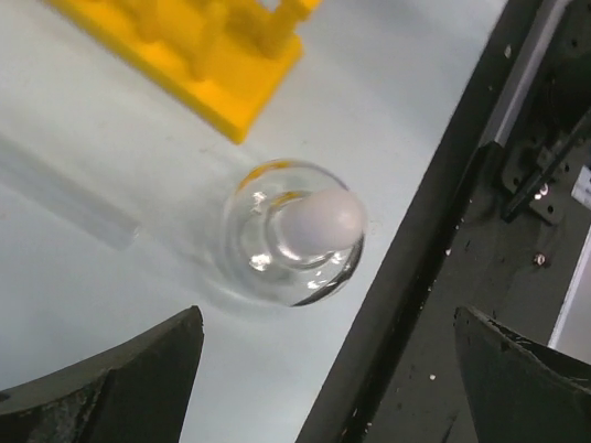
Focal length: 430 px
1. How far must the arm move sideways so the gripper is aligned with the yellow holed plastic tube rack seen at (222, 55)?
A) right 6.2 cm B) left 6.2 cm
B)
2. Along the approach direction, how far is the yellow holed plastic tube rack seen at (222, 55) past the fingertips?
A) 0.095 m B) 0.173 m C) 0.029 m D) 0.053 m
B)
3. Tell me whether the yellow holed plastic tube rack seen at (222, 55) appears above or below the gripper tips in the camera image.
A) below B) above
B)
